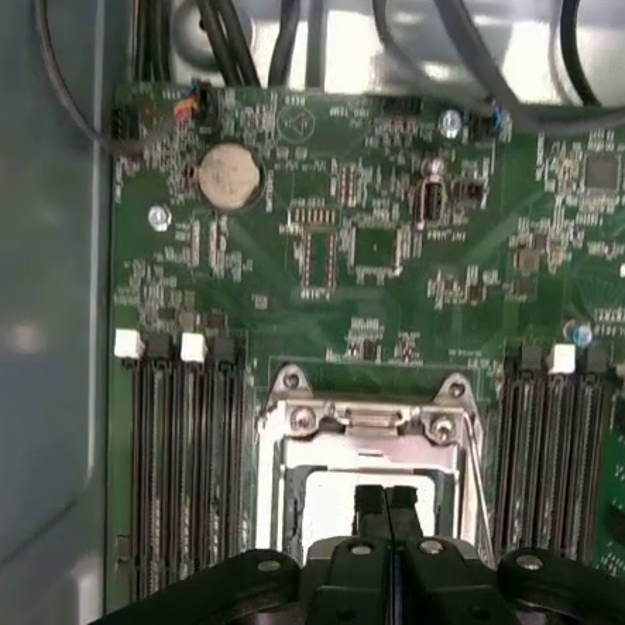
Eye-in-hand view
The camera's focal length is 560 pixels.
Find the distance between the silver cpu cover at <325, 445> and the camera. The silver cpu cover at <325, 445> sits about 184 millimeters away.
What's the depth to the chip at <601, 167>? Roughly 185 millimeters from the viewpoint.
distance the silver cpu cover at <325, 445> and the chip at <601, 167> My estimate is 130 millimeters.
